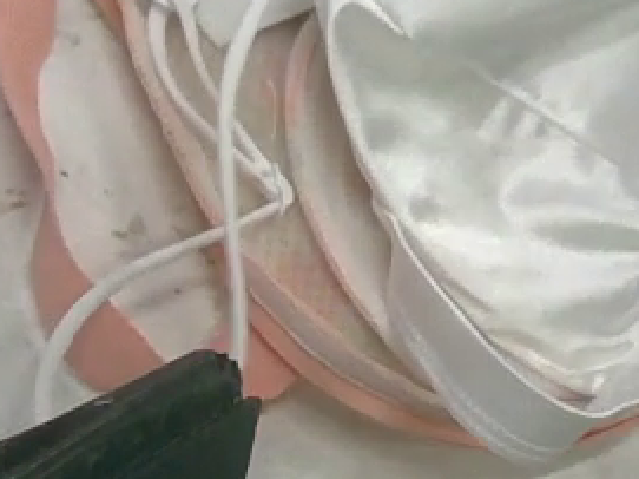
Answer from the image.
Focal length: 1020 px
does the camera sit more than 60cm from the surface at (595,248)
No.
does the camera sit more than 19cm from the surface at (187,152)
Yes.
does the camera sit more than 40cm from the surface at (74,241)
No.
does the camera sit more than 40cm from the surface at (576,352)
No.
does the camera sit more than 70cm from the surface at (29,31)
No.
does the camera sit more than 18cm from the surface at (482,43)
Yes.
